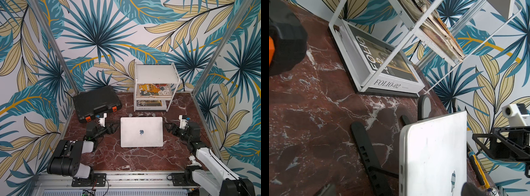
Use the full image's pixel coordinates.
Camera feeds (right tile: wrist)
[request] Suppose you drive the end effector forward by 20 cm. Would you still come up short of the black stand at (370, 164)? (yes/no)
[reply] no
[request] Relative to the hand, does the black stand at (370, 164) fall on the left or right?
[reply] left
